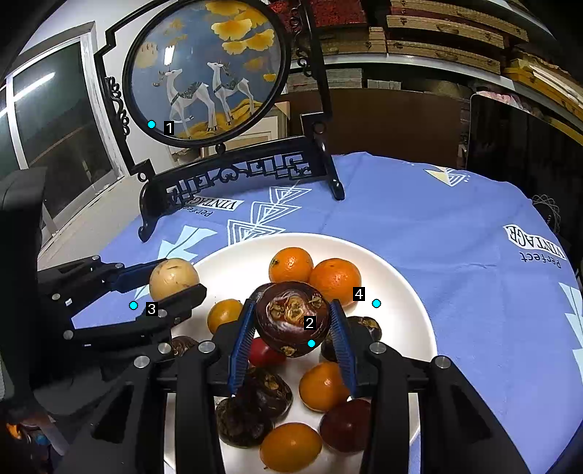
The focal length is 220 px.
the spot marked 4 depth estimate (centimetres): 18.7
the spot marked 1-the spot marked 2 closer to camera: spot marked 2
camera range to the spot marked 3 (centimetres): 24.7
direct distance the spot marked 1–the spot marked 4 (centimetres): 44.4
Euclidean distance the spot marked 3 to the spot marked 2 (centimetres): 27.4
